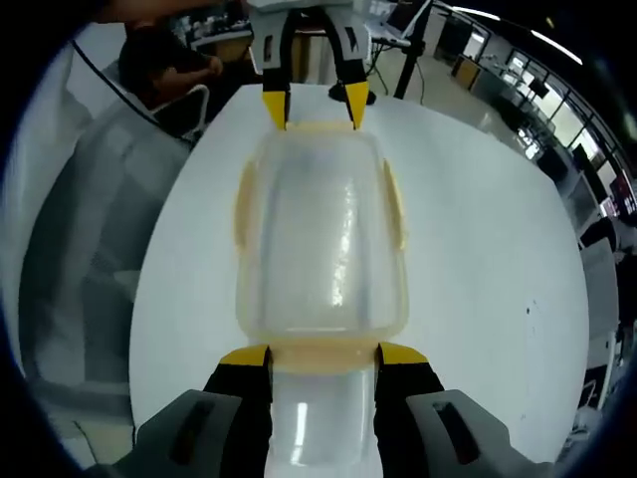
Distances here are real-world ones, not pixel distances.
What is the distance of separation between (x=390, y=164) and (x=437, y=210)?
99mm

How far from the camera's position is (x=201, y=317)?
7.38 inches

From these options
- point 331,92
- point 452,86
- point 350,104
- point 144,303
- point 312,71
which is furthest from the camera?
point 452,86

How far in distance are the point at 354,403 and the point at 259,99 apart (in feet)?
1.75

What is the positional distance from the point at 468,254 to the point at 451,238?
0.04m

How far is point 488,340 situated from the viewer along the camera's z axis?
7.72 inches

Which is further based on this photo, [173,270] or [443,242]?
[443,242]

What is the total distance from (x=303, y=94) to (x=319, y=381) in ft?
1.65

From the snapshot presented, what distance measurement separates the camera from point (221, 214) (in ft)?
0.78

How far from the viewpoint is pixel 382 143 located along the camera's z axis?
0.32m

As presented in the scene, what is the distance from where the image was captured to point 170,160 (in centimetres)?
26.8

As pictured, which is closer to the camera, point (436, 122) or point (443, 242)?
point (443, 242)

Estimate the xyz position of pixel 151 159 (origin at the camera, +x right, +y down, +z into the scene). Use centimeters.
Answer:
(-27.7, -13.8, 24.0)

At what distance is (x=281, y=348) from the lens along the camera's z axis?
0.11 meters

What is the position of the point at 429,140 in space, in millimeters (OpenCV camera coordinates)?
(214, -205, 343)

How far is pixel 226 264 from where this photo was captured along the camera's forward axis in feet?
0.70

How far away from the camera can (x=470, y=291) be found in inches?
8.78

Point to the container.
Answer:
(320,239)
